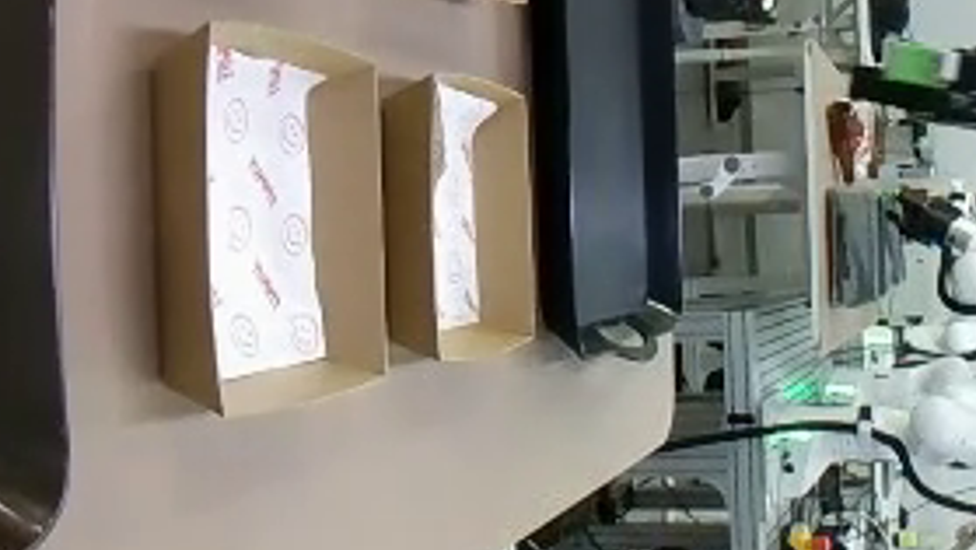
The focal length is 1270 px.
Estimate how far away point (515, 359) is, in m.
0.79
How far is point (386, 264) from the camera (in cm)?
62.6
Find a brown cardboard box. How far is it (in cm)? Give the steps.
Location: (341, 134)
Opposite edges: (264, 28), (275, 406)
Span in the image = sqrt((275 - 264)^2 + (406 - 28)^2) = 378 px
True span ≈ 15.7 cm
Depth = focal length * true span / span in the image = 1270 * 15.7 / 378 = 52.7 cm
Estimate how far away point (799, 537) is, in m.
2.75
